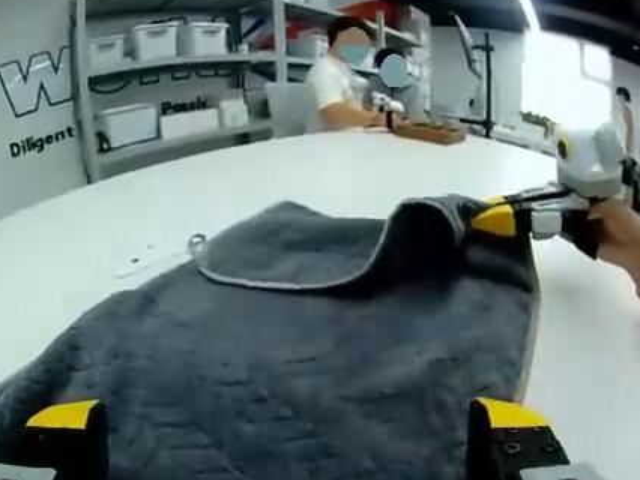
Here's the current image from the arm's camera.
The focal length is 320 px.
| farther item, the white bench @ x=24, y=267 vs pixel x=54, y=350 | the white bench @ x=24, y=267 |
| camera-to-pixel x=265, y=29 distance | 2706 mm |
| distance the grey towel @ x=295, y=372 to pixel x=329, y=36 | 1828 mm |
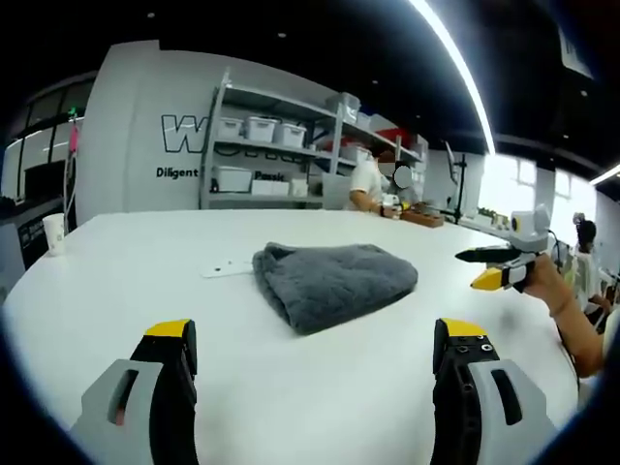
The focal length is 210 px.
| farther item, pixel x=429, y=184 vs the grey towel @ x=333, y=281 | pixel x=429, y=184 |
| camera-to-small white tag @ x=226, y=268 distance | 326 mm |
| distance the small white tag @ x=226, y=268 to the grey towel @ x=333, y=281 | 187 mm |
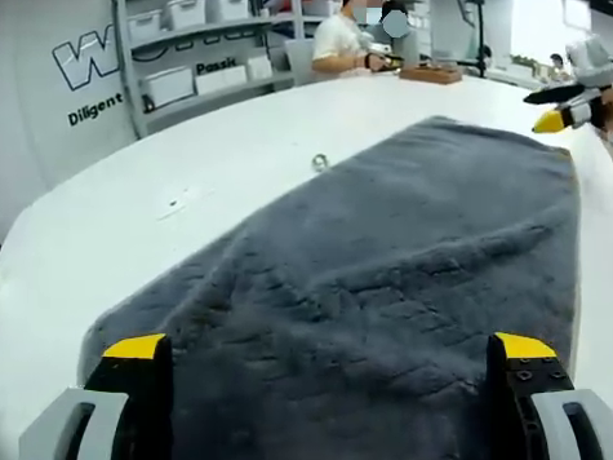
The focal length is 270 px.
| farther item, pixel x=199, y=269 vs the white table @ x=194, y=181 | the white table @ x=194, y=181 |
| camera-to-pixel x=283, y=0 distance | 2309 mm |
| distance pixel x=283, y=0 to the white table @ x=194, y=181 | 3171 mm |
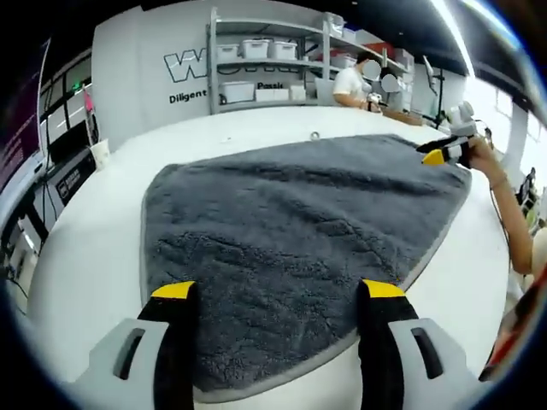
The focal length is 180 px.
| farther item, pixel x=170, y=162 vs pixel x=424, y=133 | pixel x=424, y=133 |
| camera-to-pixel x=260, y=149 distance | 335 mm |
| distance pixel x=260, y=149 to pixel x=170, y=162 | 187 mm |
